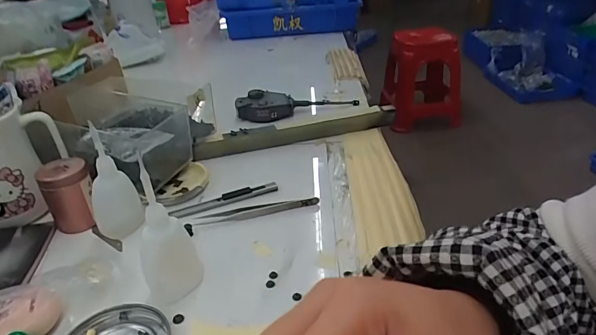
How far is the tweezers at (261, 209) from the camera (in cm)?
42.2
